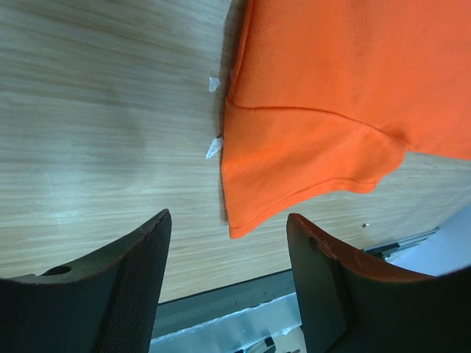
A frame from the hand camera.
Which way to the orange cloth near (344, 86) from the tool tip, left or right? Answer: Right.
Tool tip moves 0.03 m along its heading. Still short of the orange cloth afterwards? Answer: Yep.
